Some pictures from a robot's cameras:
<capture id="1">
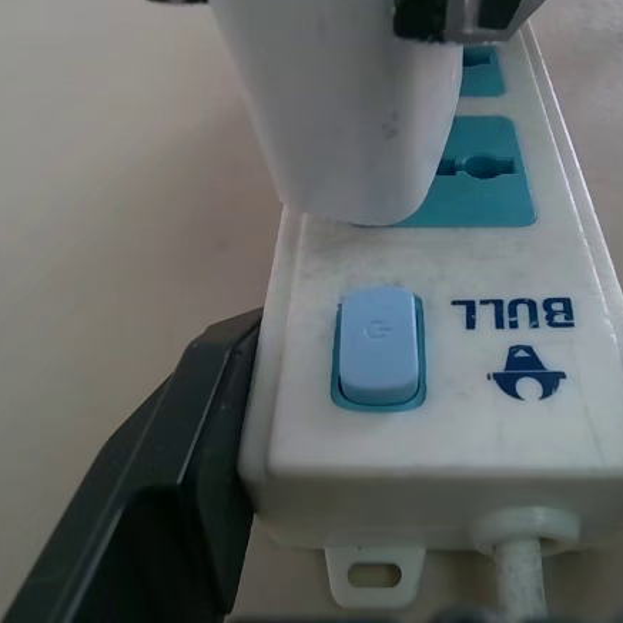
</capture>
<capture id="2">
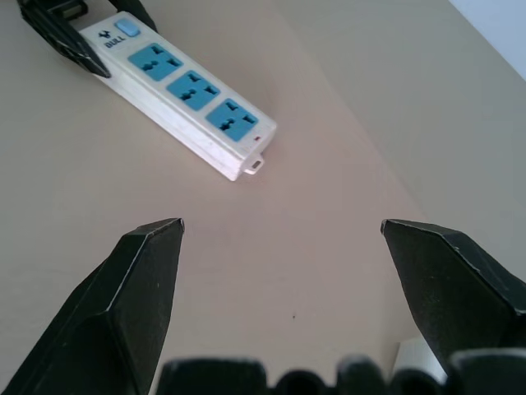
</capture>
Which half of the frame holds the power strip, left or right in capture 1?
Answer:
right
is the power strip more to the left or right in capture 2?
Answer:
left
